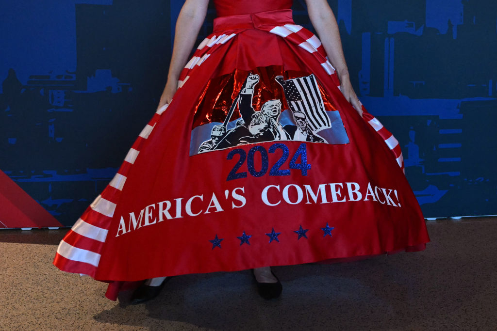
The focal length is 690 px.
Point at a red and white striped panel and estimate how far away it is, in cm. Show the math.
Position in the image: (99, 216)
Edge pixels: (67, 271), (166, 104)
Size in the image = √((166 − 67)² + (271 − 104)²) = 194 px
Physical size ≈ 75.2 cm
Distance from the camera = focal length × physical size ÷ size in the image = 690 × 75.2 ÷ 194 = 267.5 cm
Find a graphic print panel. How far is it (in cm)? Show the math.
Position in the image: (264, 111)
Edge pixels: (195, 114), (336, 108)
Size in the image = √((336 − 195)² + (114 − 108)²) = 141 px
Physical size ≈ 53.6 cm
Distance from the camera = focal length × physical size ÷ size in the image = 690 × 53.6 ÷ 141 = 262.3 cm
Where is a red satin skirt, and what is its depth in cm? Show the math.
Position in the image: (250, 168)
Edge pixels: (59, 245), (378, 123)
Size in the image = √((378 − 59)² + (245 − 123)²) = 342 px
Physical size ≈ 126.3 cm
Distance from the camera = focal length × physical size ÷ size in the image = 690 × 126.3 ÷ 342 = 254.8 cm
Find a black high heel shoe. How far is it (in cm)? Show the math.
Position in the image: (147, 292)
Edge pixels: (130, 302), (172, 277)
Size in the image = √((172 − 130)² + (302 − 277)²) = 49 px
Physical size ≈ 18.9 cm
Distance from the camera = focal length × physical size ÷ size in the image = 690 × 18.9 ÷ 49 = 266.1 cm
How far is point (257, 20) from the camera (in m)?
2.941
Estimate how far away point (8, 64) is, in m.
3.565
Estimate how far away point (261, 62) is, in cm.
277.4
